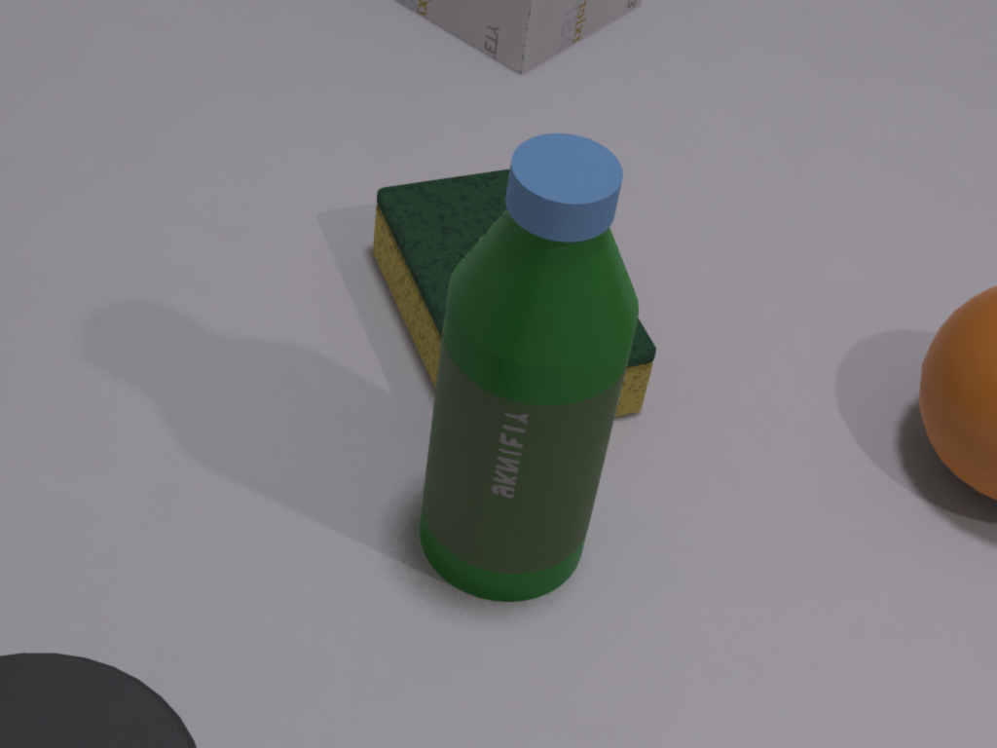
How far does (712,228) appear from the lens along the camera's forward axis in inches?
25.96

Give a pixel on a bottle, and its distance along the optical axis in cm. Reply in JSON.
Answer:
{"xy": [530, 377], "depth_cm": 44.1}

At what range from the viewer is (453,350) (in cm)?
45.5

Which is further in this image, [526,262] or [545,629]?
[545,629]

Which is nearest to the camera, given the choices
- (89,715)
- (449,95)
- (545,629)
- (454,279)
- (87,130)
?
(89,715)

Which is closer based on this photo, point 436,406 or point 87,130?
point 436,406

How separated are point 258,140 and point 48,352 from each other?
0.146 meters

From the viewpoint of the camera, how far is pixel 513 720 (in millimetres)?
484

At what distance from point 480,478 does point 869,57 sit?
15.22 inches

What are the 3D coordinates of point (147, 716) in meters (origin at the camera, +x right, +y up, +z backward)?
(-0.077, -0.075, -0.351)

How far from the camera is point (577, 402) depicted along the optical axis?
1.480ft

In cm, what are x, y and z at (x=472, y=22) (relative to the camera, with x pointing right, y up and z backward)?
(-1.2, 16.0, -72.4)

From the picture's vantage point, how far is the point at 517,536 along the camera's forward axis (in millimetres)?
490

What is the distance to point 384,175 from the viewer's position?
66.0 centimetres

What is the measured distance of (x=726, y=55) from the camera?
751 mm

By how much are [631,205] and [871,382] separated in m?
0.128

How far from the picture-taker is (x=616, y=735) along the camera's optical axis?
1.588ft

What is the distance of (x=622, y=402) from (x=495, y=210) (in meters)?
0.090
